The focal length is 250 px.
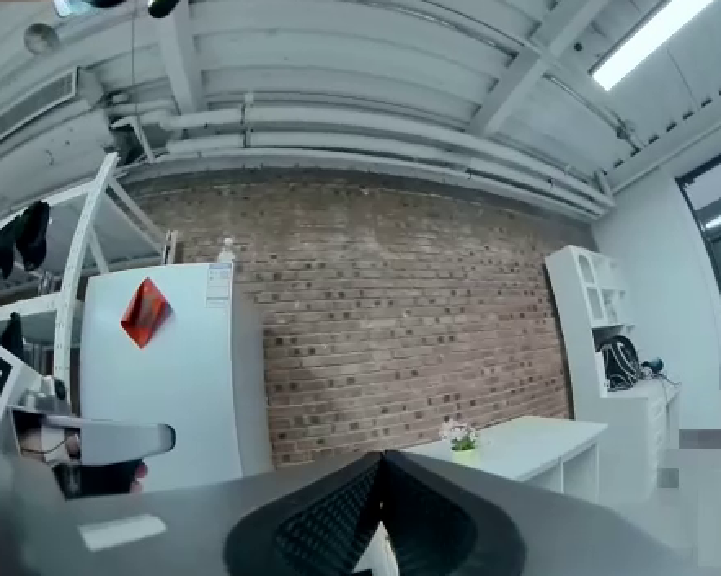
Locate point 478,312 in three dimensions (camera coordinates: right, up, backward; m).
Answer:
(0.754, -0.141, -1.465)

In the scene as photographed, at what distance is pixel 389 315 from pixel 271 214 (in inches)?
36.05

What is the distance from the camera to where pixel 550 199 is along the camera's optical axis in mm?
1857

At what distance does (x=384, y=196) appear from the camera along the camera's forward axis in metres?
1.646

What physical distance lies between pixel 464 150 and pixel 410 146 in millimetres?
414

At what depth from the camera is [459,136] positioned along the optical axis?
138.5 centimetres

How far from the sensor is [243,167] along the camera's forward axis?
5.118 feet

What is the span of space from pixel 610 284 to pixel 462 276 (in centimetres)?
139.6

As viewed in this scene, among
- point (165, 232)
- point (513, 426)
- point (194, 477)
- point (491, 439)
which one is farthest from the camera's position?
point (165, 232)

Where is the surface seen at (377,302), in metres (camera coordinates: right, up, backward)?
(0.094, -0.080, -1.364)

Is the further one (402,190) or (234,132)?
(402,190)

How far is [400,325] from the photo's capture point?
4.397ft

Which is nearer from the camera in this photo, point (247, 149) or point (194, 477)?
point (194, 477)

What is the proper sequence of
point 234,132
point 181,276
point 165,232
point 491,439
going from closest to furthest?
point 181,276 → point 491,439 → point 165,232 → point 234,132

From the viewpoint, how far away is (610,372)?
1.233 m

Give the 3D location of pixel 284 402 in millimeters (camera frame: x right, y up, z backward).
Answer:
(-378, -542, -1094)

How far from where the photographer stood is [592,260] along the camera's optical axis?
4.956 ft

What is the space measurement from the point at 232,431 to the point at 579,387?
2.048 meters

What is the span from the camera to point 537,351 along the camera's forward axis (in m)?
1.450

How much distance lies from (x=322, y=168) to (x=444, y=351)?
142.8 cm

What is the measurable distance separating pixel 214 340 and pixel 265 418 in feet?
1.937

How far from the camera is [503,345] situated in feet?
4.646

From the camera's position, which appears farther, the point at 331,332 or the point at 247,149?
the point at 247,149
